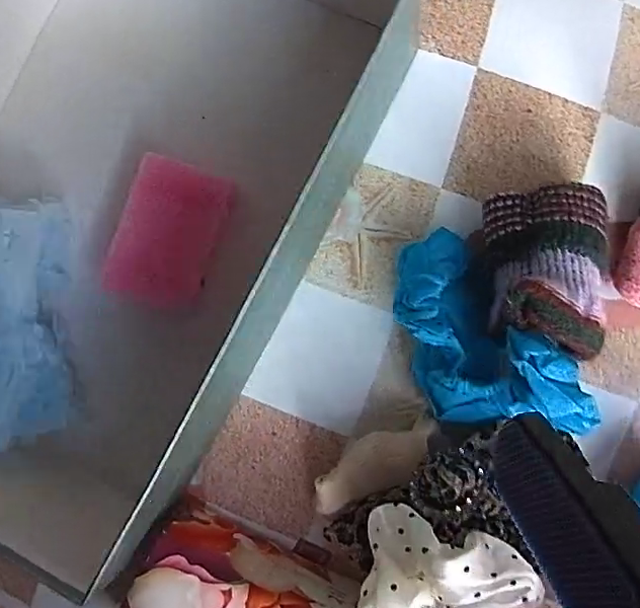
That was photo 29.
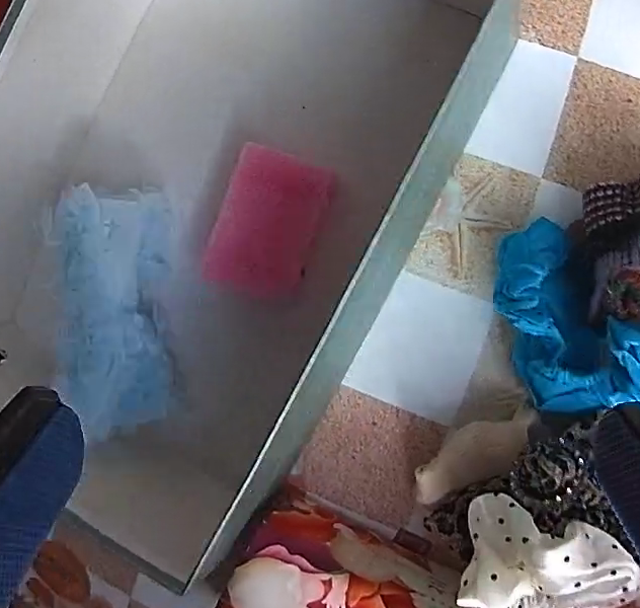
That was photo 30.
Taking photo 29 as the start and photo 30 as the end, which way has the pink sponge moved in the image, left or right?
right
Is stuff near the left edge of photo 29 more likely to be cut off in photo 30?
no
